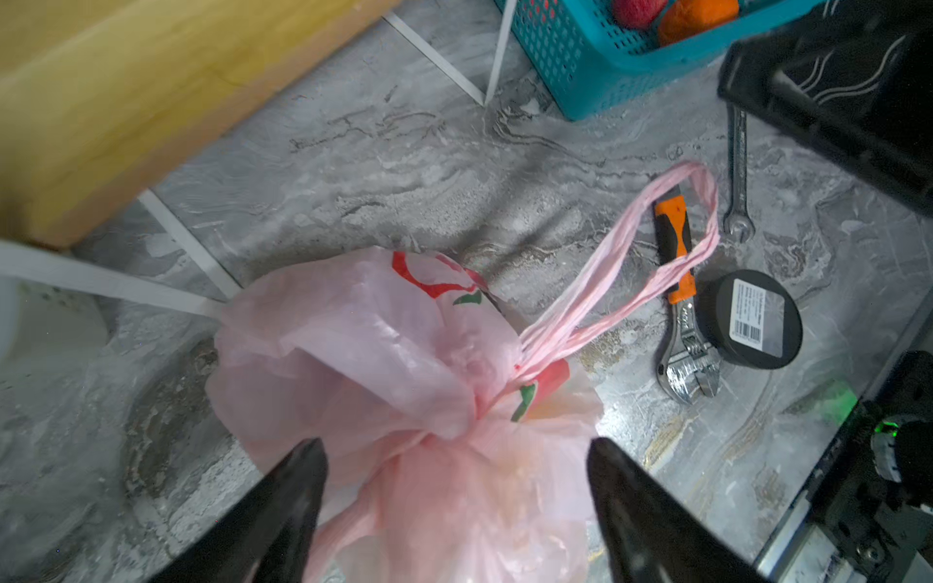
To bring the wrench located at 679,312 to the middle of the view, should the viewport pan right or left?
Right
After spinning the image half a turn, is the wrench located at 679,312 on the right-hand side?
No
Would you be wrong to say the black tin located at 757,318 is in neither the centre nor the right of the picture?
Yes
